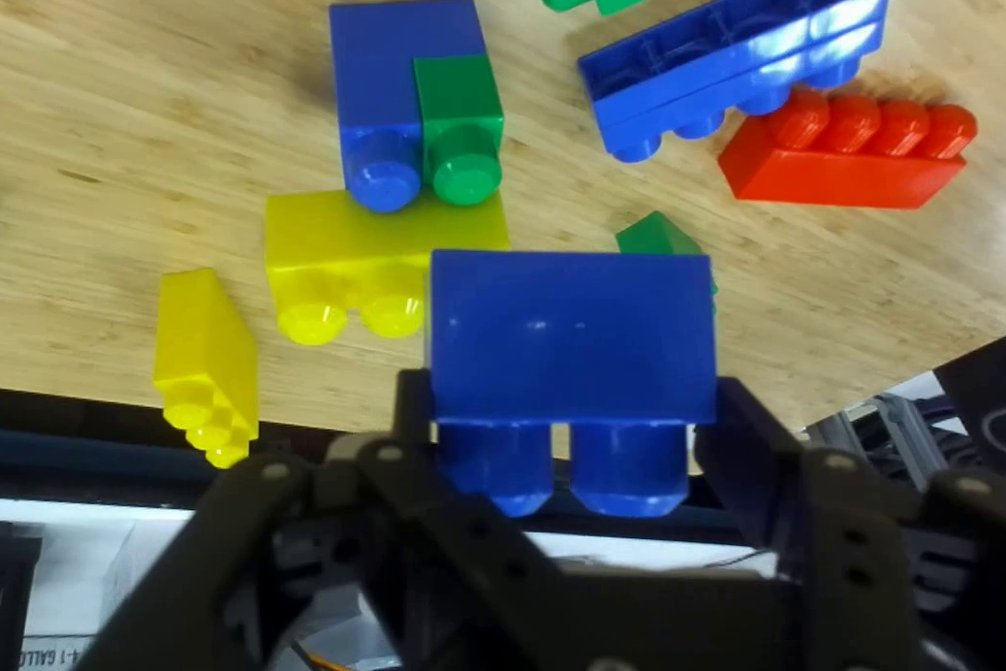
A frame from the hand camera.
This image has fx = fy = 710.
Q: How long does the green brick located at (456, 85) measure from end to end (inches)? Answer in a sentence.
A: End to end, the green brick located at (456, 85) spans about 2.4 in.
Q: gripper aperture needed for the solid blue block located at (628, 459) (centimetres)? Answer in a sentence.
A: The solid blue block located at (628, 459) is approximately 2.5 cm in width.
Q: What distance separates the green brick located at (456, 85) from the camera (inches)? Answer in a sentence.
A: The green brick located at (456, 85) sits 10.9 in from the camera.
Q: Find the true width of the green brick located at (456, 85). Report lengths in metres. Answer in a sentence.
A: A gripper closing on the green brick located at (456, 85) needs an opening of about 0.030 m.
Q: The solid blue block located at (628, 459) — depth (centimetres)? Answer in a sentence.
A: In this image, the depth of the solid blue block located at (628, 459) is roughly 15.5 cm.
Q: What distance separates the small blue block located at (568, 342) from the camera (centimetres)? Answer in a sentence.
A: Relative to the camera, the small blue block located at (568, 342) sits at a depth of 15.1 cm.
